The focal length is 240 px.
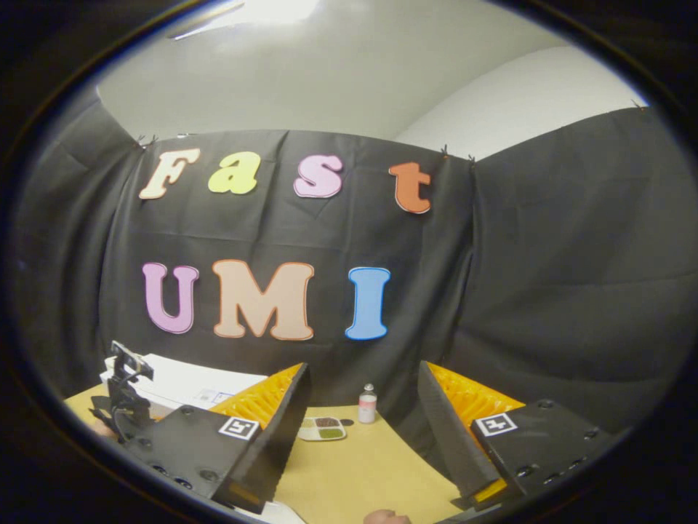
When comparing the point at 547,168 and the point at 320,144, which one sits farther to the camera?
the point at 320,144

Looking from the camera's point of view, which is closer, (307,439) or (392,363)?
(307,439)

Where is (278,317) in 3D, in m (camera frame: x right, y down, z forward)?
(-0.258, 0.226, 0.791)

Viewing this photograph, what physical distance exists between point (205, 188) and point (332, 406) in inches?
44.82

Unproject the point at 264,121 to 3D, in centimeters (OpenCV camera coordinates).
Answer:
(-97.0, -176.9, 201.5)

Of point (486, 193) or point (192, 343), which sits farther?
point (486, 193)

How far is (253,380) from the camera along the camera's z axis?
564mm

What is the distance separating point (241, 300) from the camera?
2.519 feet

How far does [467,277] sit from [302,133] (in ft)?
3.566

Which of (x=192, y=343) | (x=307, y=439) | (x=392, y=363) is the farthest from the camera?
(x=392, y=363)

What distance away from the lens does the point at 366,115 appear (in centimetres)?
202.1

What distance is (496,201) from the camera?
0.839 m

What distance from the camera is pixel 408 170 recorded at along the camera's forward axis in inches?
38.43

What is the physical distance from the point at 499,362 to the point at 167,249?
1.342 meters

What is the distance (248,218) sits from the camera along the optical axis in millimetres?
814

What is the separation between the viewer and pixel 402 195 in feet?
3.122

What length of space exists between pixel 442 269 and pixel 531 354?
540mm

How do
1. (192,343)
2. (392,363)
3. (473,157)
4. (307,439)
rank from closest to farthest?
(307,439) → (192,343) → (392,363) → (473,157)

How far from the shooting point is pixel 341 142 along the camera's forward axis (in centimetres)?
96.6

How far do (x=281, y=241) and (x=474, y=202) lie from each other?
0.903 m

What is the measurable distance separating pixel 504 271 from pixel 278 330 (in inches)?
34.86

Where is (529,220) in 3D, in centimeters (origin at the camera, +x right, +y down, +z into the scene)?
(66.7, -18.3, 66.1)

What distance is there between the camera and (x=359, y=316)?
86.2 centimetres
